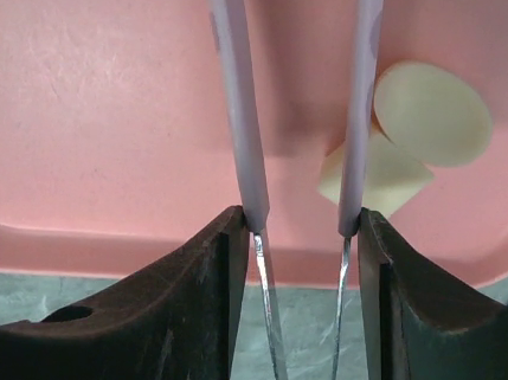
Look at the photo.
**Give the horizontal offset in the image from the fingertips to the pink tray @ <13, 27>.**
left: 0.078 metres

**What distance is the pink tray @ <13, 27> from the camera at?**
0.137 metres

